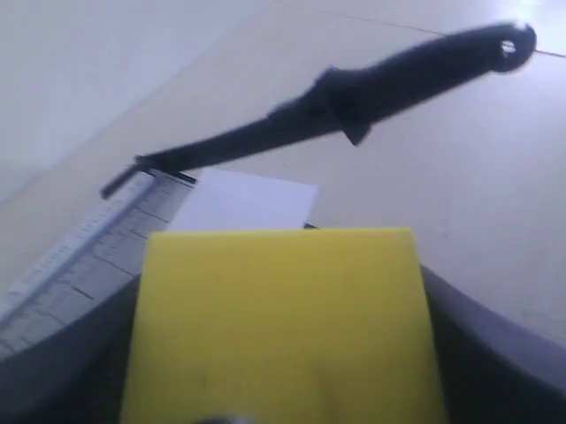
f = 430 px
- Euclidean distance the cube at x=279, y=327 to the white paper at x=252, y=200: 0.268 metres
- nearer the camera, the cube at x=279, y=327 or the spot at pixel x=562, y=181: the cube at x=279, y=327
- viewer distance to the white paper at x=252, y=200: 0.355 metres
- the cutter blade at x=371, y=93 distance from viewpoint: 0.214 metres
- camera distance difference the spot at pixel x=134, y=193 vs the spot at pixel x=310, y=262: 0.260 metres
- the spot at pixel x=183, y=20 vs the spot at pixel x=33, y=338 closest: the spot at pixel x=33, y=338
